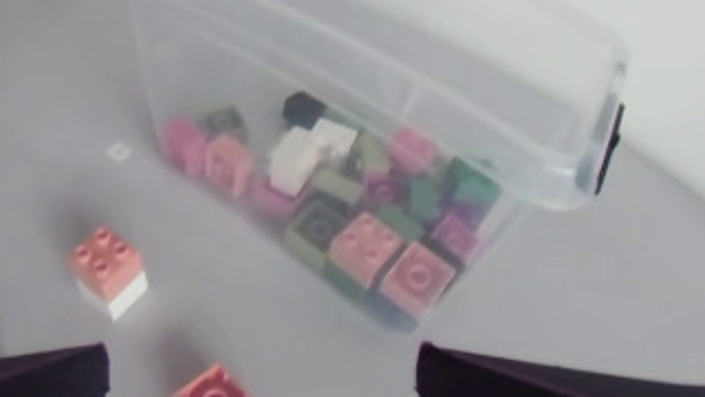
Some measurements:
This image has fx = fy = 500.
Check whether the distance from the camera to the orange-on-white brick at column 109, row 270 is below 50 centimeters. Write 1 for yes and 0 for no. 1
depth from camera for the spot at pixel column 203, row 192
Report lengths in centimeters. 35.3 centimeters
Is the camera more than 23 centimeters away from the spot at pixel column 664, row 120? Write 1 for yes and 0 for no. 1
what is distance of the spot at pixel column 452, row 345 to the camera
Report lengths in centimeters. 31.1 centimeters
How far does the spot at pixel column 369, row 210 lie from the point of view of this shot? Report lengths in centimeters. 25.2 centimeters
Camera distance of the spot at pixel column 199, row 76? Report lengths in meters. 0.265 meters
